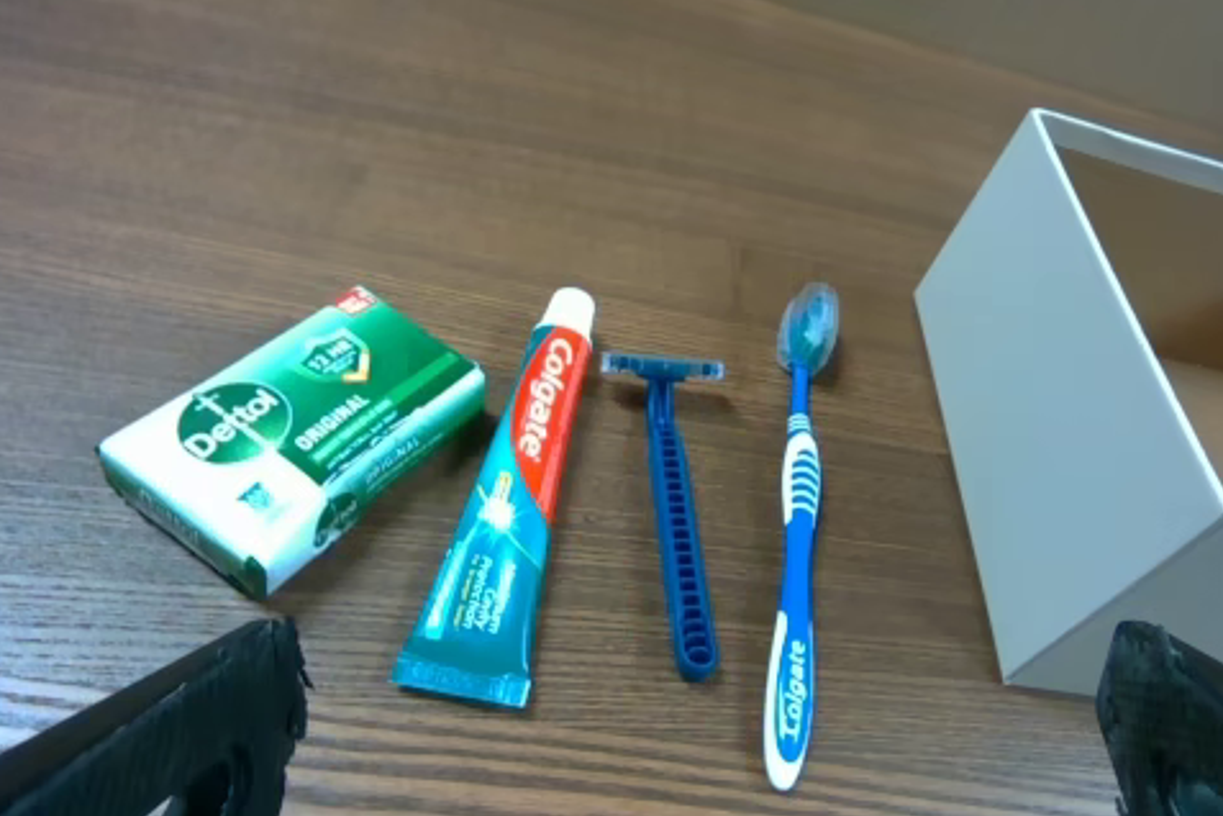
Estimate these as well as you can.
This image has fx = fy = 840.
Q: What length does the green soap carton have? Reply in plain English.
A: Approximately 8.6cm.
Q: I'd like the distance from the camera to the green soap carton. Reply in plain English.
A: Somewhere near 21.4cm.
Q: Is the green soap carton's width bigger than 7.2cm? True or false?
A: false
